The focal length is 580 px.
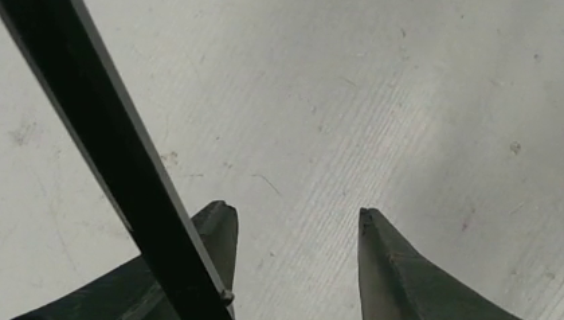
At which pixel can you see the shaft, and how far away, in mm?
(70, 66), 61 mm

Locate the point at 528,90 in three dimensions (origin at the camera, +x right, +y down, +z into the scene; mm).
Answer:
(116, -32, 266)

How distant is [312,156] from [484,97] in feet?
0.296

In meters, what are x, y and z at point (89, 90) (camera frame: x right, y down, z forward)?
(-0.021, -0.007, 0.063)

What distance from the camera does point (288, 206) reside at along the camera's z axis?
12.09 inches

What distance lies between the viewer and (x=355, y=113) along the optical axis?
0.293 m

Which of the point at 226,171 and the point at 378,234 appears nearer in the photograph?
the point at 378,234

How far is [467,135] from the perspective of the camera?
276 millimetres

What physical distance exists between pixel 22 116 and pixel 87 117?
0.325 meters

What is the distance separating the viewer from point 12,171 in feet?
1.191

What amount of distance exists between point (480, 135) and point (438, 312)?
21.1 centimetres

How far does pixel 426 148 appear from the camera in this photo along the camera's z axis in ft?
0.927

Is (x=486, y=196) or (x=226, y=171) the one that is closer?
(x=486, y=196)

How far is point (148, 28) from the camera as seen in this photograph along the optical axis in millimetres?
330

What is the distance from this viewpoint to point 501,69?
10.60 inches

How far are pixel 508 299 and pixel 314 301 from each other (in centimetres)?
9.7

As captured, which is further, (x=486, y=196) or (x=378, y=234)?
(x=486, y=196)

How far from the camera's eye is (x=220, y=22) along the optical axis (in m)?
0.315
